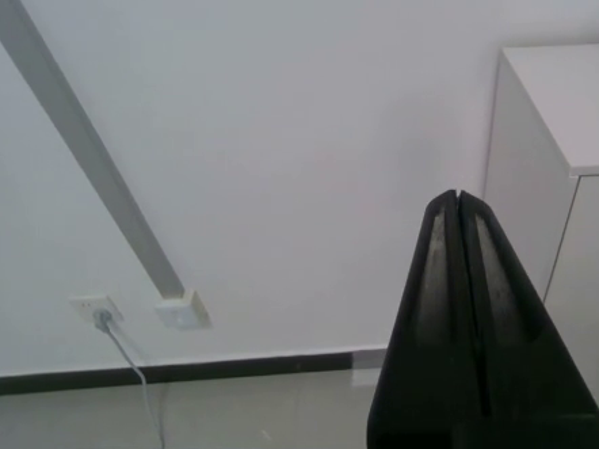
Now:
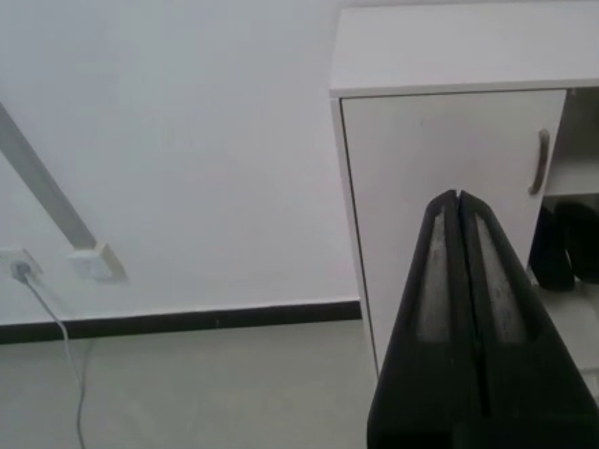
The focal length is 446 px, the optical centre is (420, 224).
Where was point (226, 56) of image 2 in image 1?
[358, 97]
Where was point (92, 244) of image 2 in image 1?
[181, 293]
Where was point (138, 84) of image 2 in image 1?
[257, 129]
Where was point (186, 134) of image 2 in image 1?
[300, 180]
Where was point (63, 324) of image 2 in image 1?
[139, 370]
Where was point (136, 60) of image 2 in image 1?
[258, 103]
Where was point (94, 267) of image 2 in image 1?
[181, 316]
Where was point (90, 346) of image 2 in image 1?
[164, 391]
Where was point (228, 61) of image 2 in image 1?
[359, 103]
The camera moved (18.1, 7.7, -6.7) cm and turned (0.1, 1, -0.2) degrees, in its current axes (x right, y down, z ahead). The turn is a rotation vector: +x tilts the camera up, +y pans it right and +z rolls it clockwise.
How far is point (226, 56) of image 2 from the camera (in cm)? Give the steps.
Same point in image 1: (358, 97)
Lens distortion: small
Corrected for the turn = (358, 97) rotated by (-0.1, -1, 0.2) degrees = (351, 97)
Disparity in x = 351 - 226 = 125 px
Pixels from centre = 351 - 420 = -69 px
Depth = (focal length × move right - pixels from centre × move ahead) / disparity = (446 × 18.1 - (-69) × (-6.7)) / 125 = (8072.6 - 462.3) / 125 = 7610.3 / 125 = 60.9 cm
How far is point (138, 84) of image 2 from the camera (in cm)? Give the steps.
Same point in image 1: (257, 129)
Lens distortion: small
Corrected for the turn = (257, 129) rotated by (-0.1, -1, 0.2) degrees = (249, 129)
Disparity in x = 249 - 138 = 111 px
Pixels from centre = 249 - 420 = -171 px
Depth = (focal length × move right - pixels from centre × move ahead) / disparity = (446 × 18.1 - (-171) × (-6.7)) / 111 = (8072.6 - 1145.7) / 111 = 6926.9 / 111 = 62.4 cm
